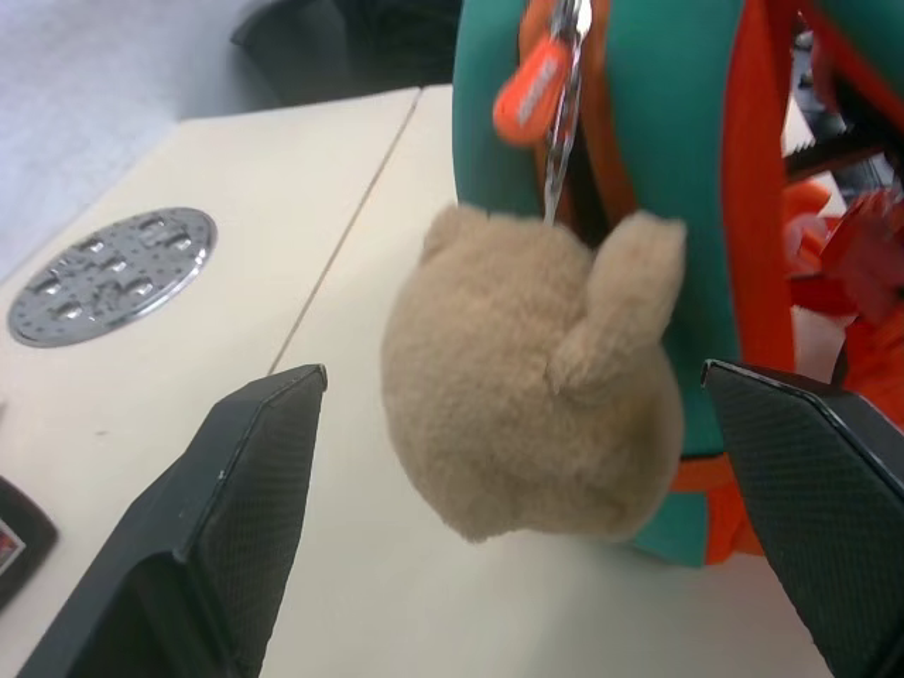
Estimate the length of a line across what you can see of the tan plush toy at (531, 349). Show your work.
Actual size ≈ 6.2 cm
Opposite edges: (529, 529), (534, 219)
Size in the image = √((534 - 529)² + (529 - 219)²) = 310 px
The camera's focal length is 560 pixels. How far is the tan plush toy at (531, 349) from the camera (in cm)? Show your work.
Depth = focal length · actual size / size in the image = 560 · 6.2 / 310 = 11.2 cm
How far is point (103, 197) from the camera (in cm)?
61.4
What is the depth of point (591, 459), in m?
0.102
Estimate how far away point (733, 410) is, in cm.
9.4
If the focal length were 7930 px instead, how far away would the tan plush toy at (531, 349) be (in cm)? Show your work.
Depth = focal length · actual size / size in the image = 7930 · 6.2 / 310 = 158.6 cm
